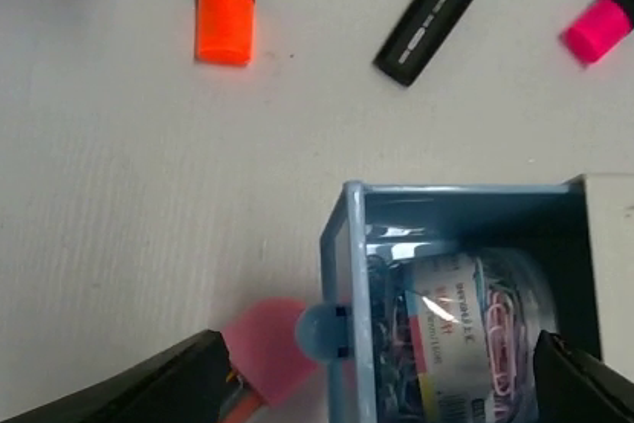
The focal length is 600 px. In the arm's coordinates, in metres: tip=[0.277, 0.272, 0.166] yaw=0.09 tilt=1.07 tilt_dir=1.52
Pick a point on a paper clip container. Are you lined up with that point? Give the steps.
Paper clip container: at (472, 333)
Going straight down, the gripper lands at: (378, 347)
Offset right in the picture ≈ 0.030 m
Offset up in the picture ≈ 0.005 m
Picture right, in the arm's axes = (cos(yaw), sin(yaw)) = (cos(0.09), sin(0.09)) = (0.996, 0.090)
Picture up, in the arm's axes = (-sin(yaw), cos(yaw)) = (-0.090, 0.996)
Move = offset right × picture right + offset up × picture up = 0.030 × (0.996, 0.090) + 0.005 × (-0.090, 0.996) = (0.029, 0.008) m
New position = tip + move = (0.277, 0.272) + (0.029, 0.008) = (0.306, 0.280) m
Length of the move = √(0.029² + 0.008²) = 0.030 m
Lined up (within 0.02 m)? 0.030 ≥ 0.02, so no
